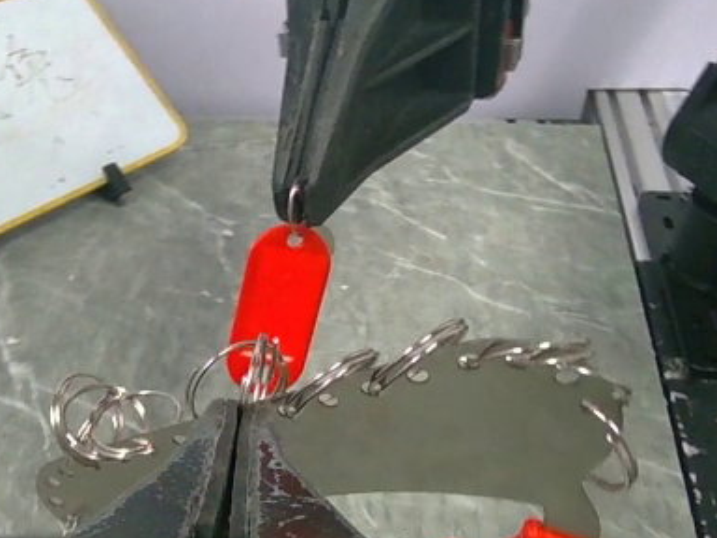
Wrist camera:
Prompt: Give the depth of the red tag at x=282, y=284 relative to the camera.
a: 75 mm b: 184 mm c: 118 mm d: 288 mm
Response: b

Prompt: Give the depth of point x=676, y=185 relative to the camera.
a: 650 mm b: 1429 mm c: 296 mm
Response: a

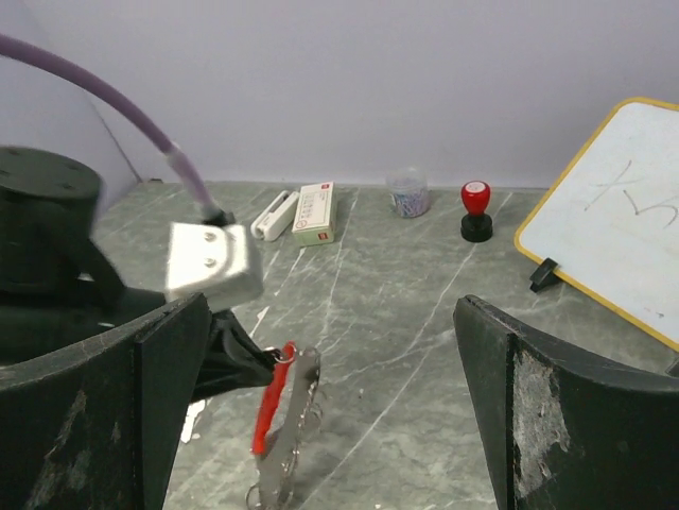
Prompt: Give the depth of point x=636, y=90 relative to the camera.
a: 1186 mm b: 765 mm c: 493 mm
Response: c

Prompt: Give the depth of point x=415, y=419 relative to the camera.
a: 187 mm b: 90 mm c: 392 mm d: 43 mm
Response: c

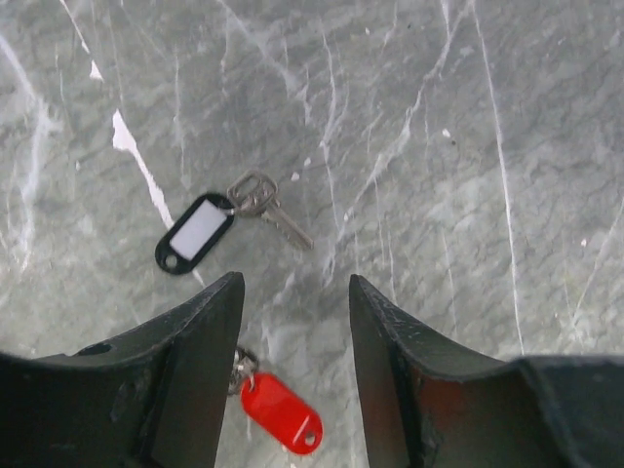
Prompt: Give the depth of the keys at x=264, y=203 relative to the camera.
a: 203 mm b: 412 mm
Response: a

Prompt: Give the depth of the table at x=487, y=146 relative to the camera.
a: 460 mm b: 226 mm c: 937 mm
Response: b

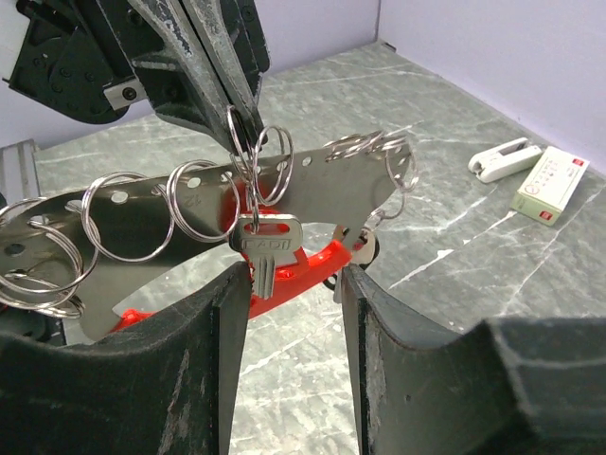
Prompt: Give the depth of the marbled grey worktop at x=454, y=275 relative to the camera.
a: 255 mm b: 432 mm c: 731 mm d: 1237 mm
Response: b

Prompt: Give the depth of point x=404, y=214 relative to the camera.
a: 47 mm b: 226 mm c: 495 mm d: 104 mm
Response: c

